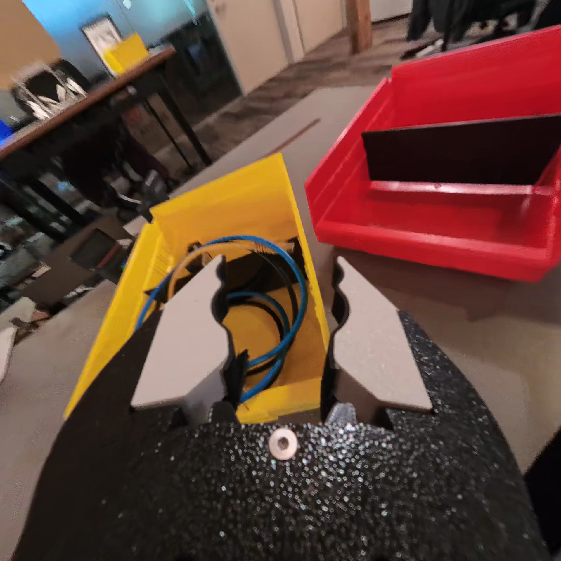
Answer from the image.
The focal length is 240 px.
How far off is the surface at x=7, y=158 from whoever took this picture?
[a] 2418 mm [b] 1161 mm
[b]
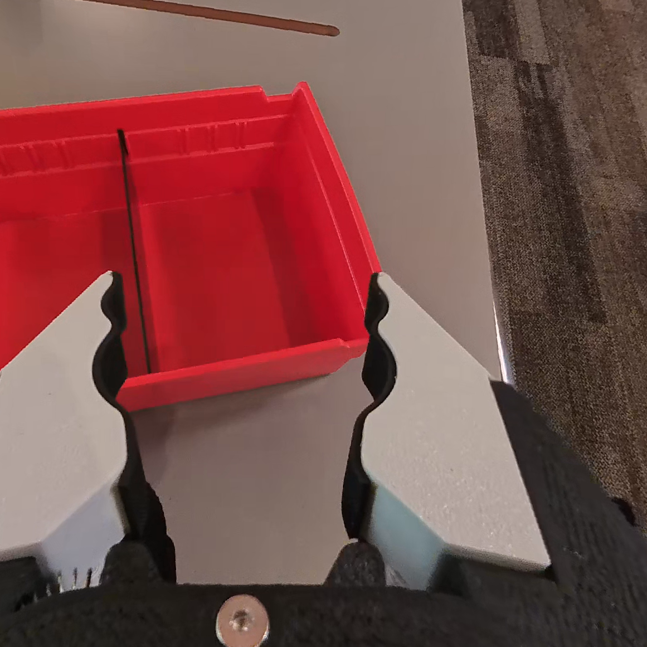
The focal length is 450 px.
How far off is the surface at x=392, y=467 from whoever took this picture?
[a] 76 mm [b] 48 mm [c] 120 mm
[a]
